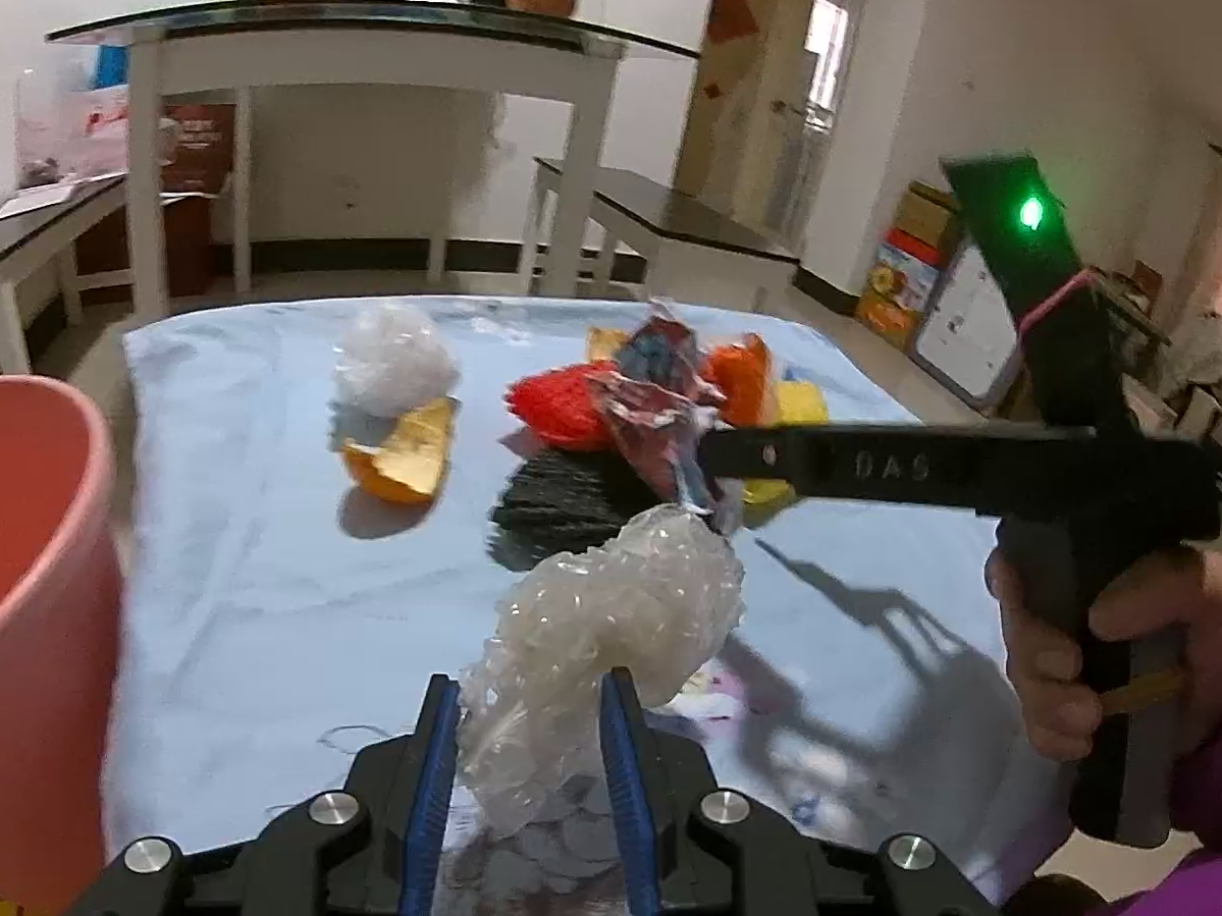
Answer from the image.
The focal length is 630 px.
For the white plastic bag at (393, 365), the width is 5.5 cm.
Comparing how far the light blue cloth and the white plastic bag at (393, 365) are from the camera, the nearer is the light blue cloth.
